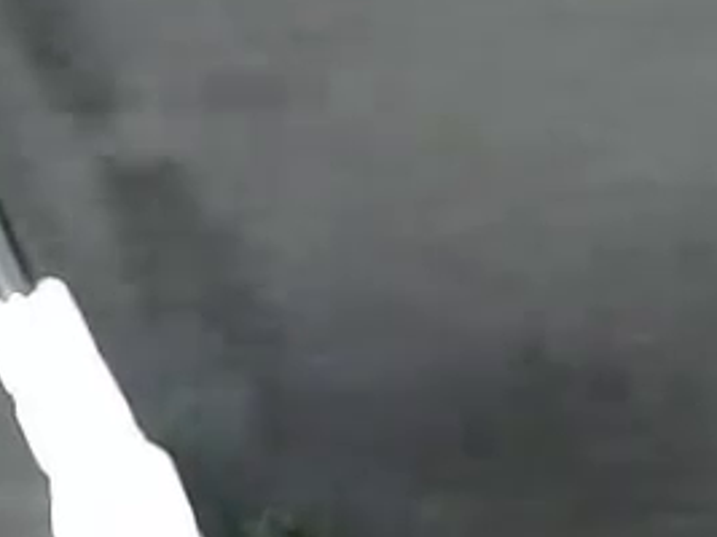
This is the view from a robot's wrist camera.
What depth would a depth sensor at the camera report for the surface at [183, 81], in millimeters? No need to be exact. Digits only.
104
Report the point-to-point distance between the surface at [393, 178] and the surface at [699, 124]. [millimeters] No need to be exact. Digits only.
26
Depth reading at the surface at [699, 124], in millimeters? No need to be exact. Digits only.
108
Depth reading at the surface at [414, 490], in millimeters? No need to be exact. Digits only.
121
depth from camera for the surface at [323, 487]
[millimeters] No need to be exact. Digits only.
120
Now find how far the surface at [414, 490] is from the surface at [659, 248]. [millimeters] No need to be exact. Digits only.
33
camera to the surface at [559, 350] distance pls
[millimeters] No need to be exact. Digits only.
116
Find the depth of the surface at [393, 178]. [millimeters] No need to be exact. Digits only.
108
